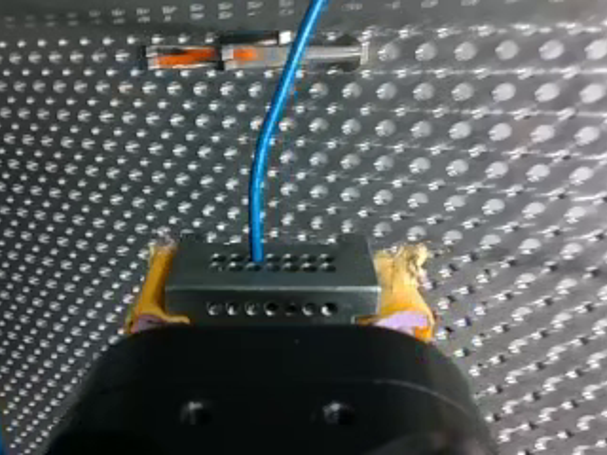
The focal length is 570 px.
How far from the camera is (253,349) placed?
0.268 feet

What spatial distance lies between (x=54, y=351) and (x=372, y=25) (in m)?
0.385

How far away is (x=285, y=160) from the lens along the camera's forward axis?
0.355 metres

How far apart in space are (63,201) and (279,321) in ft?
1.218

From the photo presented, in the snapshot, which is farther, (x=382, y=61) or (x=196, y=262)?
(x=382, y=61)

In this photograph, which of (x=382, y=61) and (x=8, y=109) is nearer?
(x=382, y=61)

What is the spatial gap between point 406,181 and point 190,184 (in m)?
0.148

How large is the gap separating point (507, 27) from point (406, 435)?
0.878 feet

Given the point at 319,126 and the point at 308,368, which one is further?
the point at 319,126

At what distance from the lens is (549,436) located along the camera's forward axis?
0.341 metres

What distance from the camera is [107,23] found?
376mm

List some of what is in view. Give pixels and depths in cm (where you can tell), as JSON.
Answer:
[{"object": "blue cable", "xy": [268, 143]}, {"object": "grey connector", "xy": [272, 272], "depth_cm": 11.9}, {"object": "clip", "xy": [249, 52], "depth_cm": 34.0}]

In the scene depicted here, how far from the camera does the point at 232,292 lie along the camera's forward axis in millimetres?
114

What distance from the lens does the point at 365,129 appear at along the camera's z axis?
330mm

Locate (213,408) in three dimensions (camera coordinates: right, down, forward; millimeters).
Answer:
(-11, 23, 72)

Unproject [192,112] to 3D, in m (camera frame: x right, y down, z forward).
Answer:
(-0.073, -0.075, 0.370)

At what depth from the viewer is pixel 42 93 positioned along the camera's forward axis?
0.414 meters

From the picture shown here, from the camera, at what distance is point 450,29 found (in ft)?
0.981
